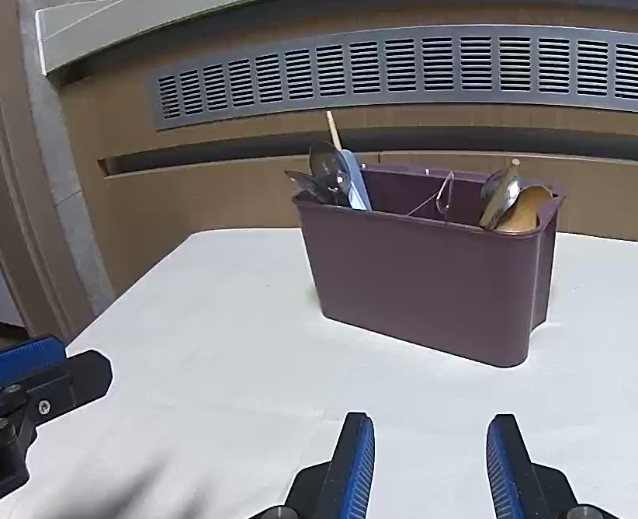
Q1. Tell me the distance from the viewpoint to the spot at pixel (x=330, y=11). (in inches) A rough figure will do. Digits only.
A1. 18

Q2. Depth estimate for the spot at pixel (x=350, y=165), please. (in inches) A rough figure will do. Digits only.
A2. 16

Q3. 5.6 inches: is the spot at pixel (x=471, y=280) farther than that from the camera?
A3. Yes.

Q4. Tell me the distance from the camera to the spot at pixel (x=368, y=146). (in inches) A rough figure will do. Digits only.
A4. 20

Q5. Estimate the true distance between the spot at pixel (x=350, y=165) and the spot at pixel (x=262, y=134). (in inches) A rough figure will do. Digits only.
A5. 8

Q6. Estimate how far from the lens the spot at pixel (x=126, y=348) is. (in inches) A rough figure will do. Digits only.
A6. 17

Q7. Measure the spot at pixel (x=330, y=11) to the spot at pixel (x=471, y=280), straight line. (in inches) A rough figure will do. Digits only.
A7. 13

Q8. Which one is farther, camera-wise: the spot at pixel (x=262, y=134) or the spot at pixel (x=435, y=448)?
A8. spot at pixel (x=262, y=134)

